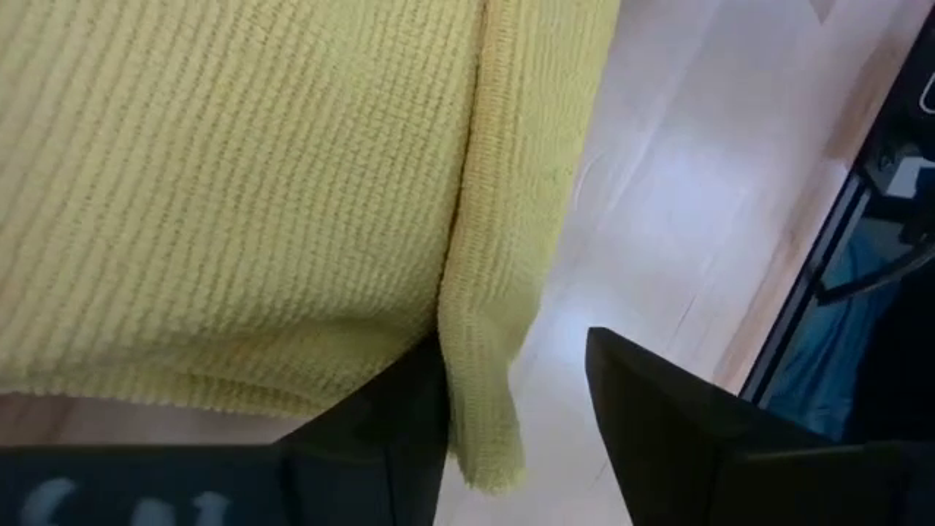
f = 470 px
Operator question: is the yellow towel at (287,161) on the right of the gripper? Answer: no
